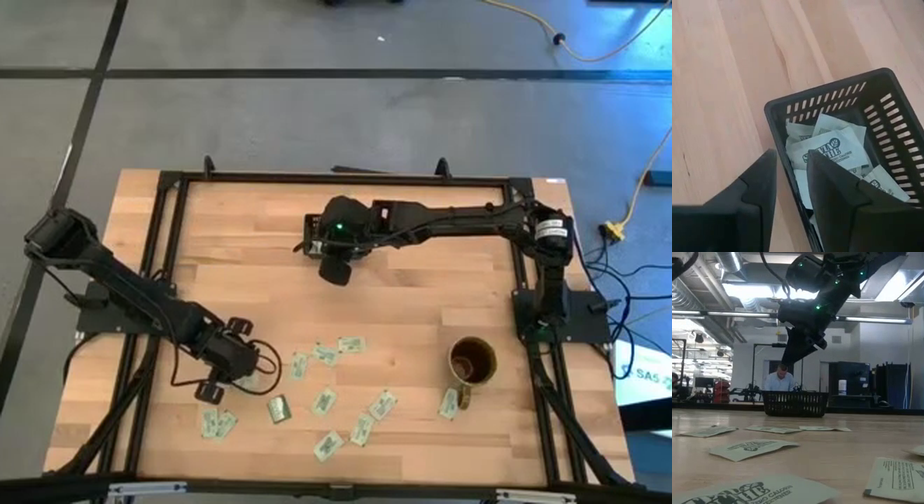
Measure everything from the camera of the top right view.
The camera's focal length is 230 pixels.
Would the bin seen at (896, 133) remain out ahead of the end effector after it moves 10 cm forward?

nope

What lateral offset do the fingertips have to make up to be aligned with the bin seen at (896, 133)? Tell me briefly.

9.9 cm to the right, approximately.

